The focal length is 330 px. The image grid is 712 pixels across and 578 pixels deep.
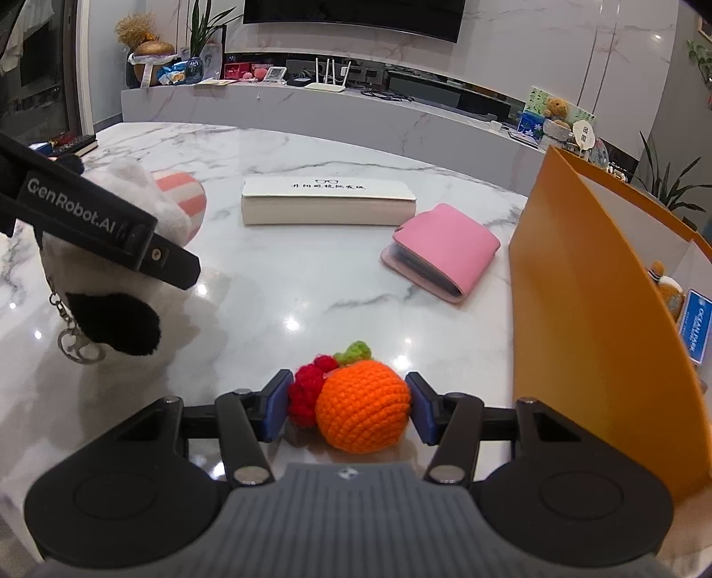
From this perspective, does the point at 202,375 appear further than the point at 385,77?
No

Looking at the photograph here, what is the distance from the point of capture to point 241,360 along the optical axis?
173 millimetres

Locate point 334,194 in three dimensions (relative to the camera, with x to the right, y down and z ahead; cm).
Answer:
(-1.4, -8.9, 26.7)

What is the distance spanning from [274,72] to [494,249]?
1.897 metres

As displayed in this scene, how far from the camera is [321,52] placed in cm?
145.0

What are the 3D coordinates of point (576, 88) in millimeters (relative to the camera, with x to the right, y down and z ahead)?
(1124, -1068, 1127)

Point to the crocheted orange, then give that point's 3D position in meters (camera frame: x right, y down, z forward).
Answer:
(363,411), at (0.004, 0.036, 0.106)

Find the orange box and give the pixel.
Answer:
[592, 320]

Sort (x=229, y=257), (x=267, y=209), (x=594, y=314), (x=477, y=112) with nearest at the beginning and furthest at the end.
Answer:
(x=594, y=314), (x=229, y=257), (x=267, y=209), (x=477, y=112)

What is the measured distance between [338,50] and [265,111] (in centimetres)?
52.5

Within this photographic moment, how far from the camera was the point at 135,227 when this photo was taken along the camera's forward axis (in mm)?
94

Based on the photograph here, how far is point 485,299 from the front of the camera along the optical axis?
23.7cm

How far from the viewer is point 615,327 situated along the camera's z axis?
0.317 ft

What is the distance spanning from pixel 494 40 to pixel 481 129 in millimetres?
525

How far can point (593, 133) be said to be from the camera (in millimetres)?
1229

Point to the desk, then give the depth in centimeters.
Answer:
(312, 283), 22.4 centimeters

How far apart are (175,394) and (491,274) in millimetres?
244

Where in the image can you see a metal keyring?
(78, 346)

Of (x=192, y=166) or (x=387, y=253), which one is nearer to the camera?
(x=387, y=253)

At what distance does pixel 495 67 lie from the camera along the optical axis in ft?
4.058

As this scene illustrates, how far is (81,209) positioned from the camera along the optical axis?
7.9 cm
